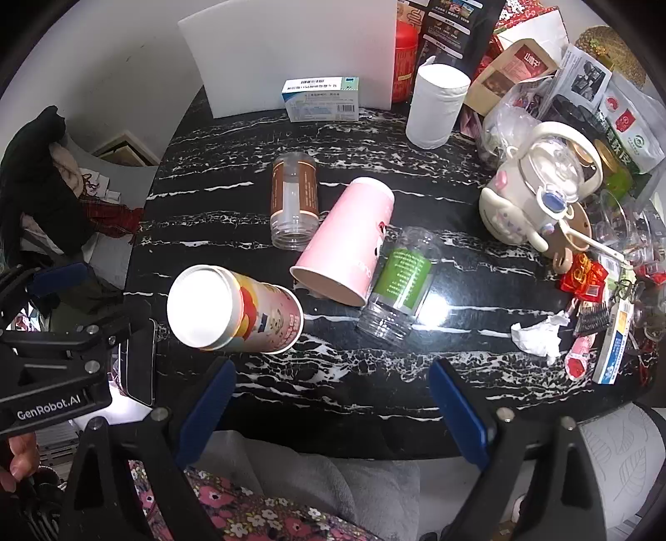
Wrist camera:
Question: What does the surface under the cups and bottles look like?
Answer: It is a glossy black tabletop with white marble-like veins.

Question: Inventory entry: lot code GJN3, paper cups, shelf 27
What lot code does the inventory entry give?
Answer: GJN3

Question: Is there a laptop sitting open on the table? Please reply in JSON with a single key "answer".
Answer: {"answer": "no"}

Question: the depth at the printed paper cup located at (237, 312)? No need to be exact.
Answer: Roughly 16 cm.

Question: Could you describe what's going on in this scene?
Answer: A dark table seen from above holds paper cups and clear bottles lying on their sides, with a small box and a white container toward the back. The right side is crowded with a white teapot, packets and other odds and ends. Black robotic arms or grippers with blue parts reach in from the bottom and left.

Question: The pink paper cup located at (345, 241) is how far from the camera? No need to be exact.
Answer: Roughly 25 cm.

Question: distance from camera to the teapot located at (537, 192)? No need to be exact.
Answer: Roughly 19 cm.

